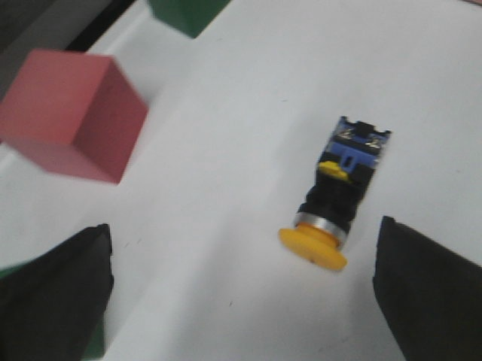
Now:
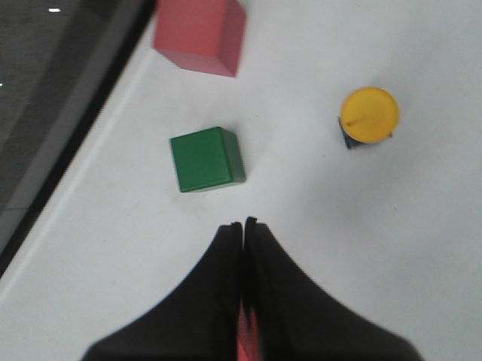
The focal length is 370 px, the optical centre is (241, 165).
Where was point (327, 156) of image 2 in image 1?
[236, 307]
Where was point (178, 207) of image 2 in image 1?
out of view
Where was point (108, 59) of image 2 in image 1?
out of view
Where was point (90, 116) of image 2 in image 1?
out of view
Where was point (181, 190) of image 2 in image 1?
out of view
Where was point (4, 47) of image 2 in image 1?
out of view
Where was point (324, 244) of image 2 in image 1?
out of view
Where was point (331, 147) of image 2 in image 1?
[242, 292]
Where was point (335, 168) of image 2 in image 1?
[247, 328]
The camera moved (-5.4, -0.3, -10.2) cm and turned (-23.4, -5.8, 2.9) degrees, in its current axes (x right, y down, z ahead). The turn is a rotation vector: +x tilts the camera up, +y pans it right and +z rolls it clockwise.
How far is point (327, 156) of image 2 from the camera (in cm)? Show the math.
Match in image 1: (236, 307)
Lens distortion: small
Corrected for the turn = (236, 307) rotated by (23.4, 5.8, -2.9) degrees = (276, 149)
Parallax in x = 276 - 327 = -51 px
Pixels from centre = 276 - 241 = 35 px
Depth = (focal length * move right - pixels from centre * move ahead) / parallax = (370 * (-5.4) - 35 * (-10.2)) / (-51) = (-1998 - (-357)) / (-51) = -1641 / (-51) = 32.2 cm
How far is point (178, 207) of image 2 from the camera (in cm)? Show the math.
Match in image 1: out of view, so can't triangulate
Depth ~ 35.9 cm
